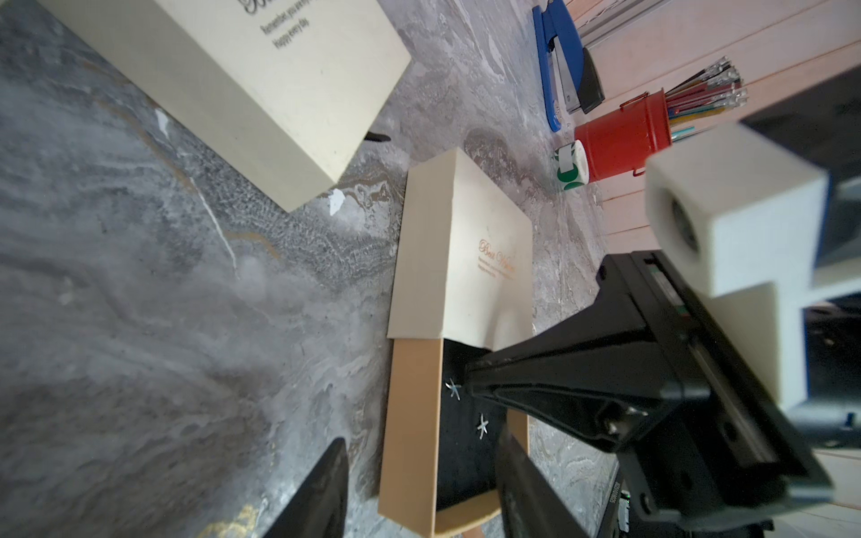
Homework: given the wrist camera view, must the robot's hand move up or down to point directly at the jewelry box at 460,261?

up

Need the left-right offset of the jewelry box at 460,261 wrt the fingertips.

right 18 mm

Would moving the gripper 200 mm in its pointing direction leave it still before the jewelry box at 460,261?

no

